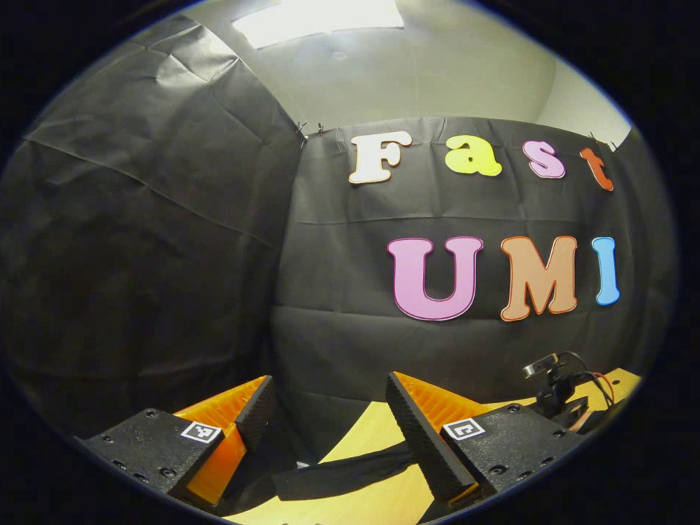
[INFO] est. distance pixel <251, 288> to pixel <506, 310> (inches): 31.1
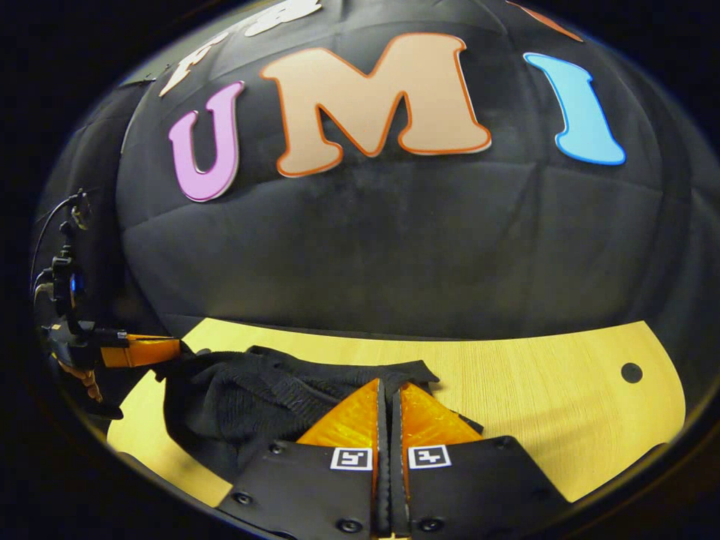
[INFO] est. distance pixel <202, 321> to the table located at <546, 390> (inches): 32.0
